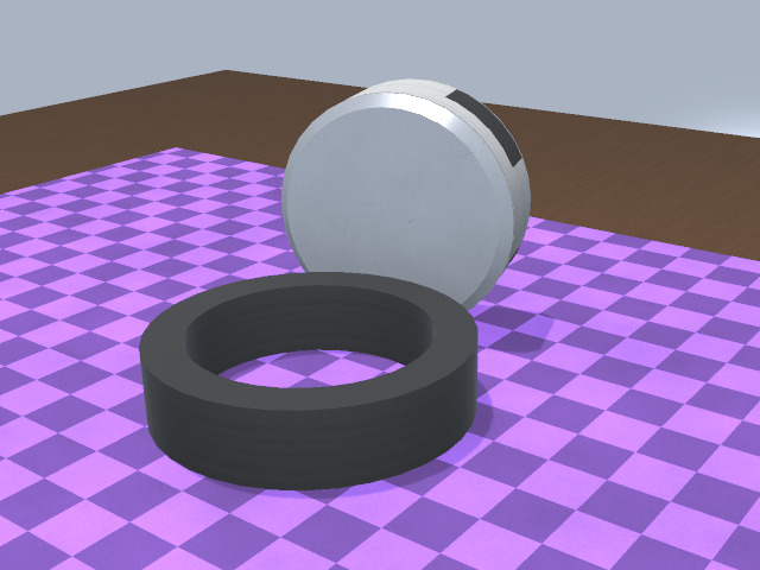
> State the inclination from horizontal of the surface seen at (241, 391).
0°
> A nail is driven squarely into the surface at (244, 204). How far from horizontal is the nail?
90°
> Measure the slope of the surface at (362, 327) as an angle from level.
90°
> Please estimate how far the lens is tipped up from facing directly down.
69°
